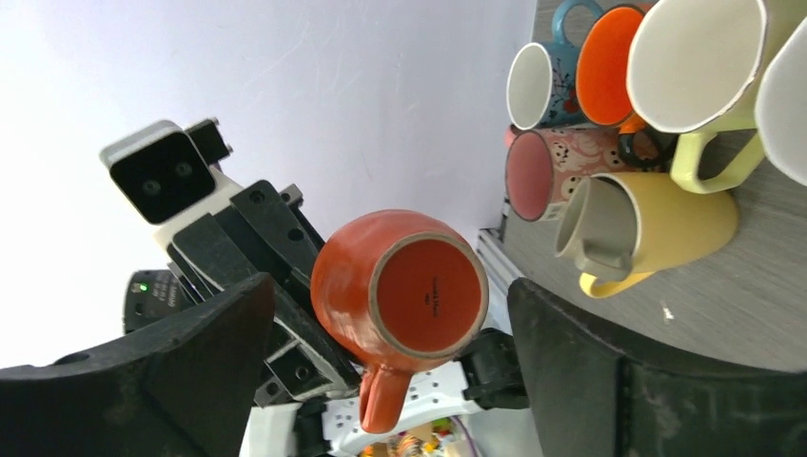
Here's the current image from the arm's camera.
In the photo, the light blue cup at (541,94) is found to the right of the gripper.
Distance from the claw tips to the yellow cup at (687,221) is estimated at 26cm.
Of the two candidates, the pink mug at (556,156) and the yellow mug at (698,59), the one nearest the TCP is the yellow mug.
In the gripper's forward direction, the gap from the tips to the light blue cup at (541,94) measures 27cm.
The brown-orange cup at (399,280) lies roughly 3cm from the fingertips.
